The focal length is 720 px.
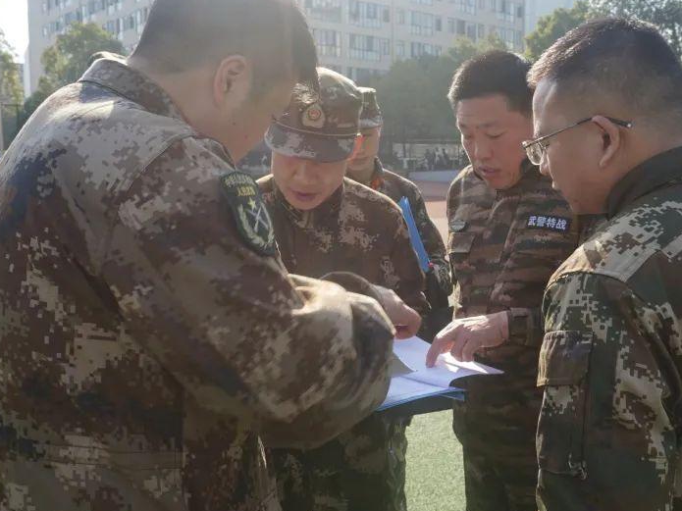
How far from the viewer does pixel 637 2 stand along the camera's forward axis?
3888 centimetres

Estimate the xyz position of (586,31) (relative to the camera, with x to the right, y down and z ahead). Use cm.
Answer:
(54, -49, 156)

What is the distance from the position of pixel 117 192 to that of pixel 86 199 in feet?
0.20

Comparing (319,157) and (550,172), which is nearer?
(550,172)

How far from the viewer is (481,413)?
105 inches

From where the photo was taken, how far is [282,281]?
1275mm

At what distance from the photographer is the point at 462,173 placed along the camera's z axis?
10.1 ft

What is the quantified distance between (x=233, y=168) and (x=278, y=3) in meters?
0.40

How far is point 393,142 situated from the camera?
152 feet

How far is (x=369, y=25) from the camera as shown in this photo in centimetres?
5877

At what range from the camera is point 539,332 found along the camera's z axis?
2.41 metres

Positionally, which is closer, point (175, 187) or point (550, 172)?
point (175, 187)

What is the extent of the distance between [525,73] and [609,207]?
130cm

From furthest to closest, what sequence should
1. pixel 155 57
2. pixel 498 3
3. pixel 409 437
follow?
pixel 498 3 → pixel 409 437 → pixel 155 57

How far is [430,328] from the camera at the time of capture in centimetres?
295

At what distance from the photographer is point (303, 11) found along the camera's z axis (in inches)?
63.0

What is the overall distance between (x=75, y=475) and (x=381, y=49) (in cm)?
6133

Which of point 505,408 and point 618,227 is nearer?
point 618,227

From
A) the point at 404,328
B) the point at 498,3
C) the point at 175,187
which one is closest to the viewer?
the point at 175,187

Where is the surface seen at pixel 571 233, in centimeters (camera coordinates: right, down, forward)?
(82, -8, 252)

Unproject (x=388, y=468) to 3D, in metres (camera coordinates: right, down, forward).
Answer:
(0.17, 0.77, 2.59)

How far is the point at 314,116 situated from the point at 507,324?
3.25ft

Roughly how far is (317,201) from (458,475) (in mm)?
2459
